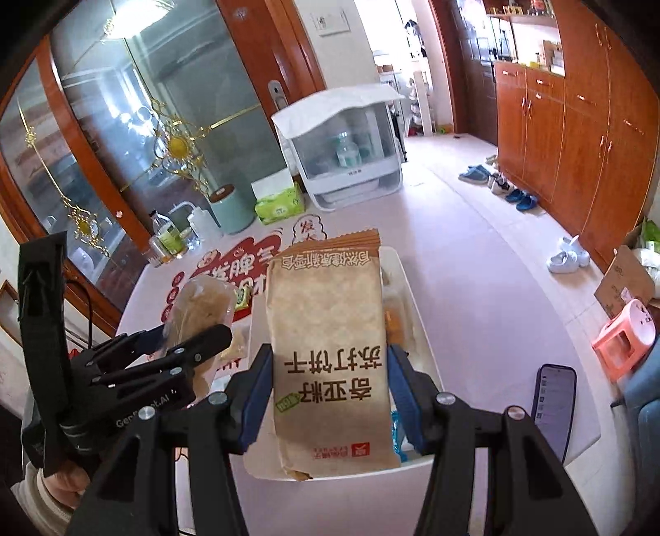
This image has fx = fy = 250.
With a horizontal ruler's zero at the left edge of the photo, which has the smaller reading, the teal canister seen at (234,215) or the white appliance seen at (338,135)? the teal canister
From the camera's view, can you rule out the teal canister seen at (234,215) being to the left of the white appliance seen at (338,135)? no
